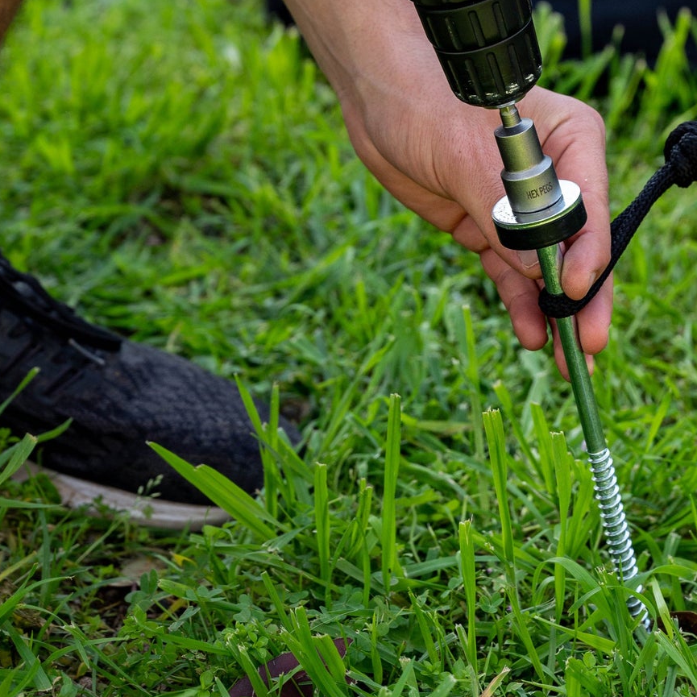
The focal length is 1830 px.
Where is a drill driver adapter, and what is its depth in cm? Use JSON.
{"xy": [533, 191], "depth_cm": 77.5}
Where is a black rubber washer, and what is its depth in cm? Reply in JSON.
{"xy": [541, 230], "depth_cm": 77.8}
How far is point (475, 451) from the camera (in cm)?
101.7
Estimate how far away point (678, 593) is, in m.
0.915
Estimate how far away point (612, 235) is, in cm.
84.9
